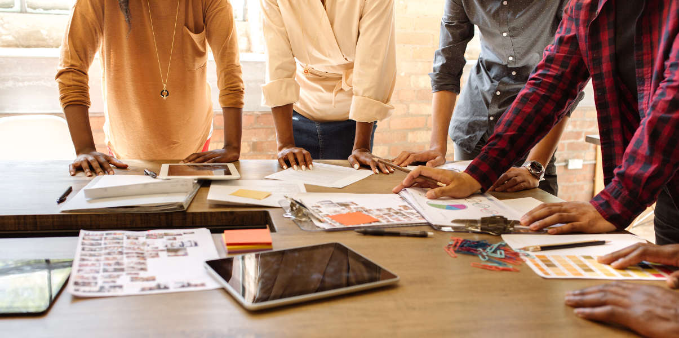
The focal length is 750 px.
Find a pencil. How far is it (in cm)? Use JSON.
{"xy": [564, 245], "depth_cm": 134.9}
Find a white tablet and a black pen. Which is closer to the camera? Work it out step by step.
White tablet: at (297, 274), depth ≈ 117.7 cm
Black pen: at (394, 232), depth ≈ 140.4 cm
Compare the depths: 117.7 < 140.4
Closer to the camera: white tablet
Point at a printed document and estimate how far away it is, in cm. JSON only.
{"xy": [141, 262], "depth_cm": 121.7}
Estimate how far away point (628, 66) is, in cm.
155.7
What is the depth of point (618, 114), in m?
1.579
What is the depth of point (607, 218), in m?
1.452
